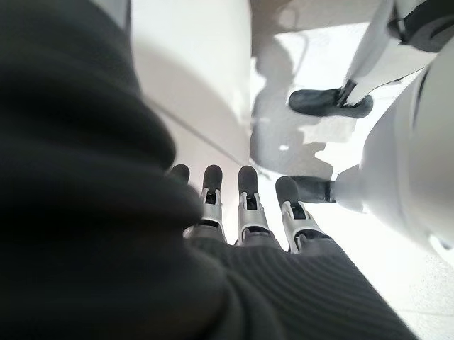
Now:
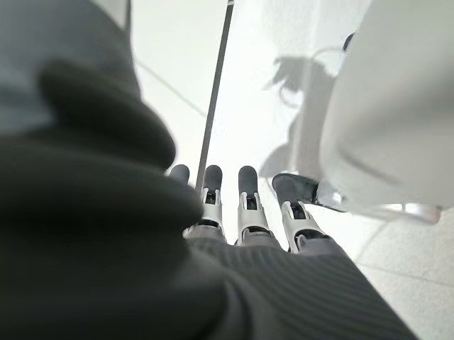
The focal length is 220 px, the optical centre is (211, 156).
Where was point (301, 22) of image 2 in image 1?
[338, 42]
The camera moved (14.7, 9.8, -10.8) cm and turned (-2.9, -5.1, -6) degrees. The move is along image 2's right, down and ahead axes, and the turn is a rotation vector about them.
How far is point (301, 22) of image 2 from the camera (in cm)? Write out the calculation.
Match in image 1: (338, 42)
Lens distortion: small
With the camera's turn undone = (338, 42) rotated by (2.9, 5.1, 6) degrees = (383, 36)
Parallax in x = 383 - 301 = 82 px
Pixels from centre = 383 - 211 = 172 px
Depth = (focal length × move right - pixels from centre × move ahead) / parallax = (220 × 14.7 - 172 × (-10.8)) / 82 = (3234 - (-1857.6)) / 82 = 5091.6 / 82 = 62.1 cm
